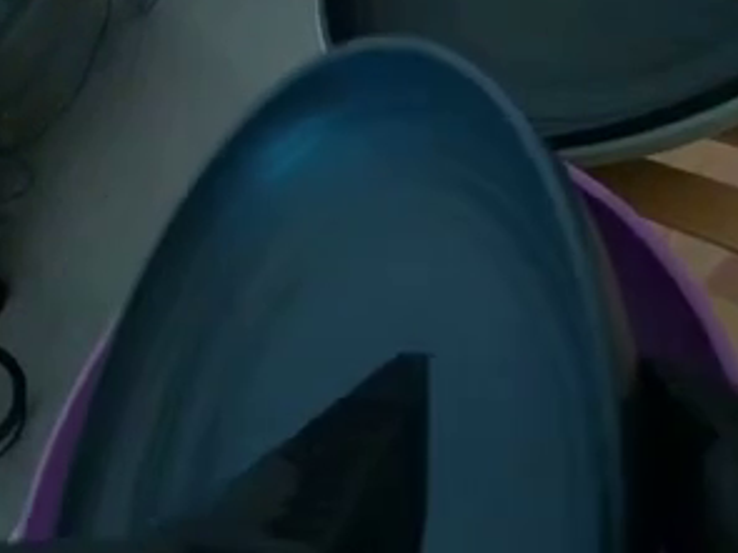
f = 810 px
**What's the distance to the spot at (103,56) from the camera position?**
261 centimeters.

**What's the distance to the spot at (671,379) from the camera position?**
9 centimeters.

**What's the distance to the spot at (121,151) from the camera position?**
232 centimeters.

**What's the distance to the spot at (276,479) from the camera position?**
7 centimeters.

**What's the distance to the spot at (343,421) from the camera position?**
8 centimeters.

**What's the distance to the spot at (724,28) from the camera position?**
18 centimeters.

